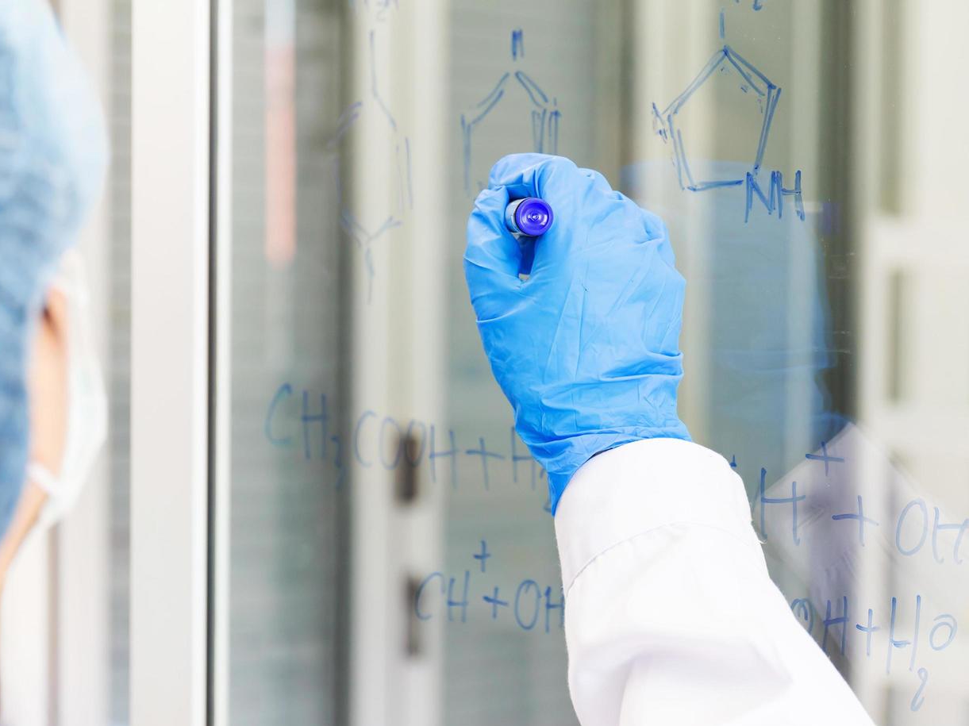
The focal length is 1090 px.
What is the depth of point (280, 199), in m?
0.51
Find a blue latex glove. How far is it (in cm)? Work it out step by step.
Position in the image: (578, 315)
Edges: (540, 154), (609, 447)
Span in the image = √((609 - 540)² + (447 - 154)²) = 301 px
True span ≈ 12.1 cm
Depth = focal length × true span / span in the image = 1090 × 12.1 / 301 = 43.8 cm
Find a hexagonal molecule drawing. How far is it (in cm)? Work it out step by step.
Position in the image: (398, 168)
Edges: (371, 301), (375, 0)
Span in the image = √((375 - 371)² + (301 - 0)²) = 301 px
True span ≈ 14.0 cm
Depth = focal length × true span / span in the image = 1090 × 14.0 / 301 = 50.7 cm
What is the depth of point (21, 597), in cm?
47.0
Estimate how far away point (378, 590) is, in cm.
51.9
